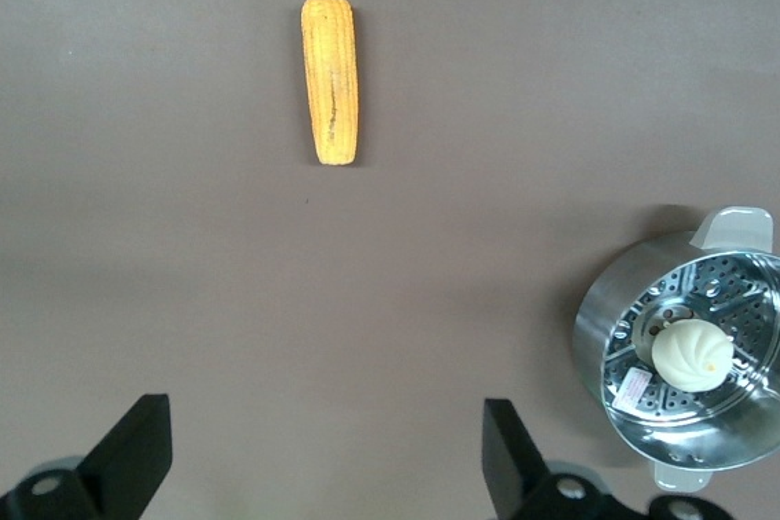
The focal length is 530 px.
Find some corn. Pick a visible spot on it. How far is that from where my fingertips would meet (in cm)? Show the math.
Where the fingertips would meet: pixel (331, 410), depth ~ 16.4 cm
Corn: pixel (330, 80), depth ~ 48.6 cm
Forward = object depth - fingertip depth = 48.6 - 16.4 = 32.2 cm
Right of the fingertips ~ -2.2 cm
Down from the fingertips ~ -18.4 cm
Straight-line distance = sqrt(forward**2 + right**2 + down**2) = sqrt(32.2**2 + (-2.2)**2 + (-18.4)**2) = 37.2 cm
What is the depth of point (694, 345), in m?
0.55
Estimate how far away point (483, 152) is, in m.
0.54
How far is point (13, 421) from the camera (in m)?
0.61
